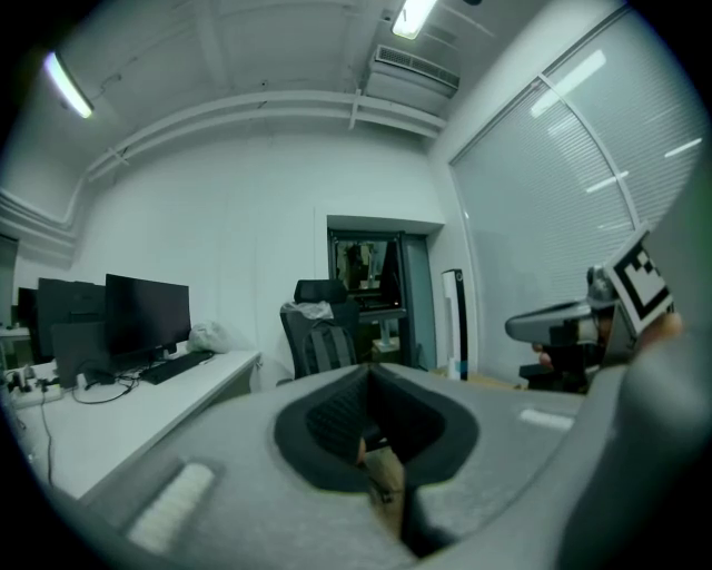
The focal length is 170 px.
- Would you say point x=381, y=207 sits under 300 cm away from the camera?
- yes
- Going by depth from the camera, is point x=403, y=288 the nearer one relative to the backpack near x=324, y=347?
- no
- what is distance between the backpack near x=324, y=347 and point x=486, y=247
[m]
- 1.408 m
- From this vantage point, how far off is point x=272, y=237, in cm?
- 118.5 cm
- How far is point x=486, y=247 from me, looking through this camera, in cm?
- 117.3 cm
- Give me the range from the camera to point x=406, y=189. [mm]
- 1507 mm
